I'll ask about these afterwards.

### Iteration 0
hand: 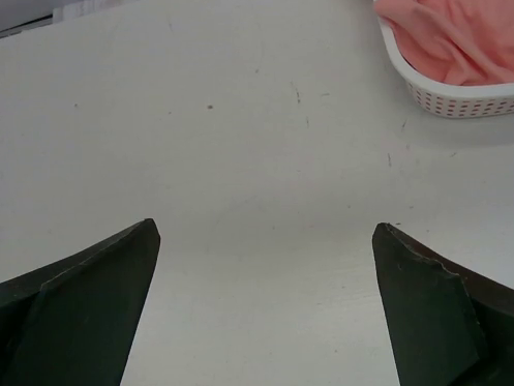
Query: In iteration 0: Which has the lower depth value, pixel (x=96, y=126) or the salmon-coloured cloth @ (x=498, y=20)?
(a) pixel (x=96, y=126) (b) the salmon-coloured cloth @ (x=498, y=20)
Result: b

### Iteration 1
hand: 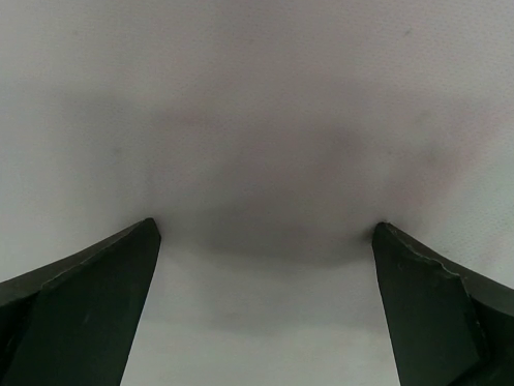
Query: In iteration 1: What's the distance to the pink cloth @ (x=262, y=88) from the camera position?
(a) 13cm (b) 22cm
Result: a
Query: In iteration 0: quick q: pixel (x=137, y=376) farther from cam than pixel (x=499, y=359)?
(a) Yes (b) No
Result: a
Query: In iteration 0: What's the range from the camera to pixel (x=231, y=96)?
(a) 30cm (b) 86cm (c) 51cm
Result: c
